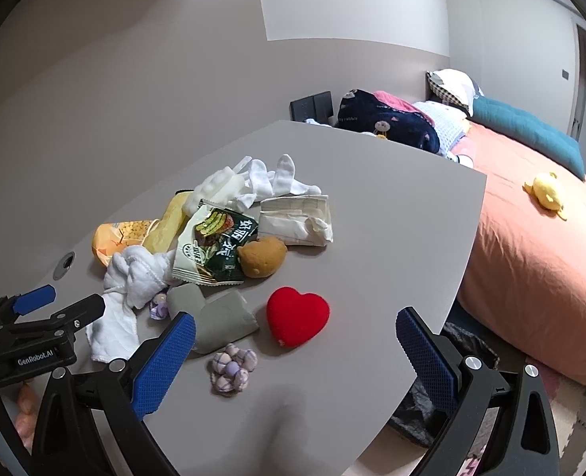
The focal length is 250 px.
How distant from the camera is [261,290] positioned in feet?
0.710

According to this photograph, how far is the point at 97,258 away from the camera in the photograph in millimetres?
240

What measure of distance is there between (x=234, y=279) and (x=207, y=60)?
0.441 meters

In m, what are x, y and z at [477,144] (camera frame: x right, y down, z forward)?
(1.017, -0.523, 0.994)

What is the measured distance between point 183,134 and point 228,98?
129 mm

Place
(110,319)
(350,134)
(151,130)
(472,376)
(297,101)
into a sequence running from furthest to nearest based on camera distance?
1. (297,101)
2. (350,134)
3. (151,130)
4. (110,319)
5. (472,376)

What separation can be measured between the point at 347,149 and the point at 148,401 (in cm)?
43.1

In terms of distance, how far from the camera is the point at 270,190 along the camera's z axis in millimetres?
300

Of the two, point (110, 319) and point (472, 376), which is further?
point (110, 319)

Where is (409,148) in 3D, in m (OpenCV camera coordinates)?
(0.211, -0.163, 0.387)

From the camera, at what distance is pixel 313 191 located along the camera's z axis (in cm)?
29.4

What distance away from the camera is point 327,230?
0.229 meters

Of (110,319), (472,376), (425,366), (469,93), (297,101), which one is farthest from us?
(469,93)

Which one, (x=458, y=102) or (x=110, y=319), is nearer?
(x=110, y=319)

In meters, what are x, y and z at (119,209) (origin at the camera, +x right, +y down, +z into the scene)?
(-0.328, -0.056, 0.377)

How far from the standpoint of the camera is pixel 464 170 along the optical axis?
0.325 meters

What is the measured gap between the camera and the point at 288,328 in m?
0.164

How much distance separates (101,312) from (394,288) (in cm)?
24.5

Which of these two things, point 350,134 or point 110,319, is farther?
point 350,134

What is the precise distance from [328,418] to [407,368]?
6.7 cm

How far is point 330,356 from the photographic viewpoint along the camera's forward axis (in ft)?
0.539

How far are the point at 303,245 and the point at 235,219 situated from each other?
0.078 metres

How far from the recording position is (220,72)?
1.337ft
